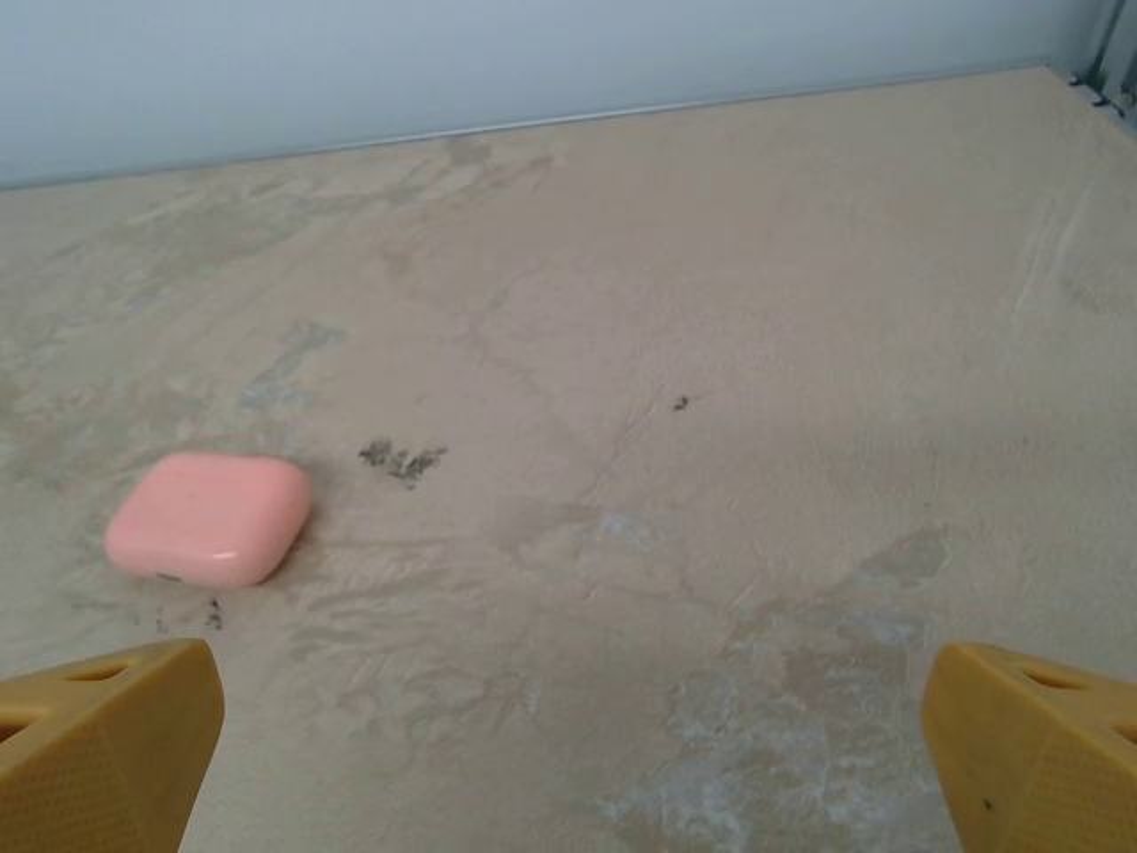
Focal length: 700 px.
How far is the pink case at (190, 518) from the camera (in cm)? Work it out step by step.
True size ≈ 5.8 cm
Opposite edges: (115, 514), (300, 526)
Size in pixels = sqrt((300 - 115)^2 + (526 - 514)^2) = 185 px
Distance from the camera = focal length * true size / size in pixels = 700 * 5.8 / 185 = 21.9 cm
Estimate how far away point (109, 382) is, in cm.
30.2
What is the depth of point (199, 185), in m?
0.44
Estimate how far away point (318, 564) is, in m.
0.22
